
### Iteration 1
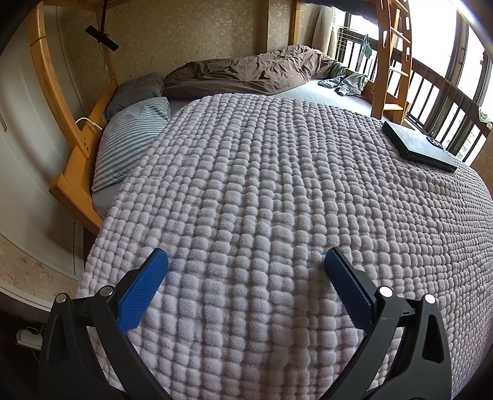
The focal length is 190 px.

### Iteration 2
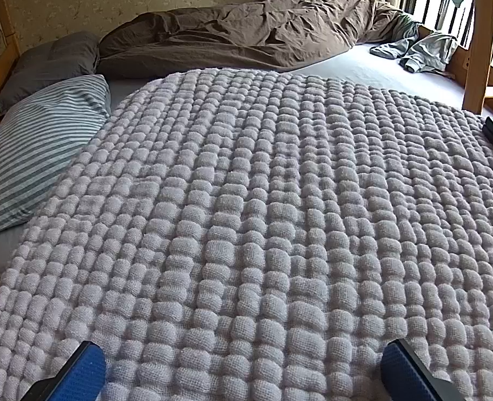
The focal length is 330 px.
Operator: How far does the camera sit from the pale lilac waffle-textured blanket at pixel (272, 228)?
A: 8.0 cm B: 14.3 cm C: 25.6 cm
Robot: B: 14.3 cm
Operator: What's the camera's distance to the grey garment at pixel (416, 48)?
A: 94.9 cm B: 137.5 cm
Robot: B: 137.5 cm
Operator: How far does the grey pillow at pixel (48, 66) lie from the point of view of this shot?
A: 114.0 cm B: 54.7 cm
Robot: A: 114.0 cm
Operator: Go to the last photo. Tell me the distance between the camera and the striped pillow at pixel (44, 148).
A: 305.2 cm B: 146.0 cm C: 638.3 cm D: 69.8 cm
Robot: D: 69.8 cm
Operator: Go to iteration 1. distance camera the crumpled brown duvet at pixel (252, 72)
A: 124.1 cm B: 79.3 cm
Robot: A: 124.1 cm
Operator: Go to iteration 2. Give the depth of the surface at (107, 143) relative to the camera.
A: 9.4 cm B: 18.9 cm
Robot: B: 18.9 cm
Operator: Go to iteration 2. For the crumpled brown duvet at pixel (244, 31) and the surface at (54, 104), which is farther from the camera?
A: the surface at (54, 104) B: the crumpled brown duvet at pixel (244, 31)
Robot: B: the crumpled brown duvet at pixel (244, 31)
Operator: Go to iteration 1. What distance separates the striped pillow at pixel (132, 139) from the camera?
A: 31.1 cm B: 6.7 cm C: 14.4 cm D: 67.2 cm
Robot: D: 67.2 cm
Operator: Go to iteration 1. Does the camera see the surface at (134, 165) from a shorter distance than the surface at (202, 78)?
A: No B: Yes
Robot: B: Yes
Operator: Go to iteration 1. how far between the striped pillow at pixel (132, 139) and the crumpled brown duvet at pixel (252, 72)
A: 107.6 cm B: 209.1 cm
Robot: A: 107.6 cm
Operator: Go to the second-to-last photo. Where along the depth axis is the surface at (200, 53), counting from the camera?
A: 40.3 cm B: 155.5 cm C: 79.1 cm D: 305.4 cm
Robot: B: 155.5 cm
